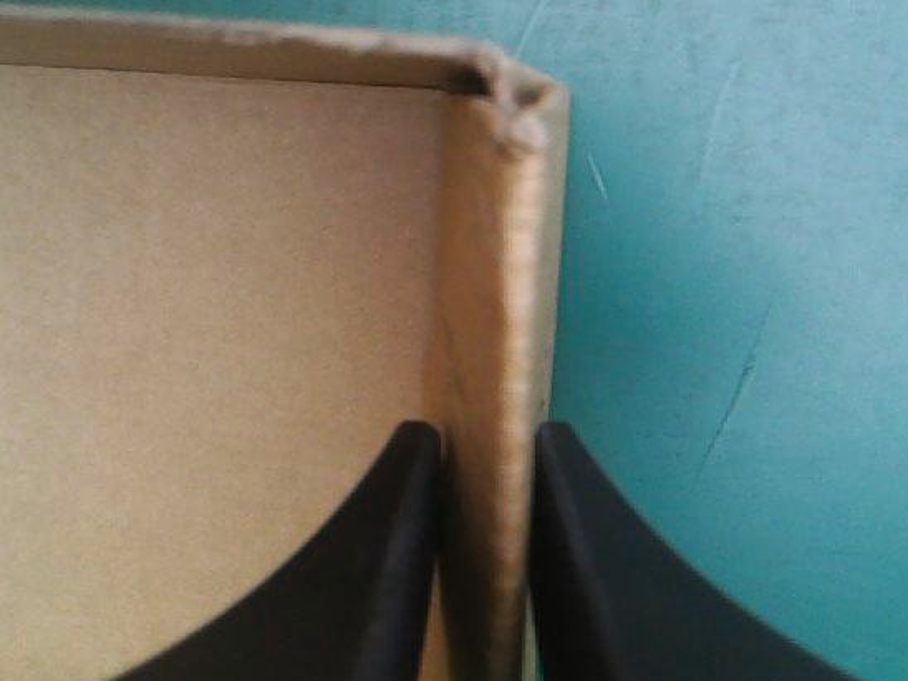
Left or right: where is the box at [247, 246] relative to the jaws?
A. right
B. left
=> B
Robot, how far forward along the gripper's axis is the box from your fingertips?
A. 7.8 centimetres
B. 26.8 centimetres
C. 49.5 centimetres
D. 14.5 centimetres
=> A
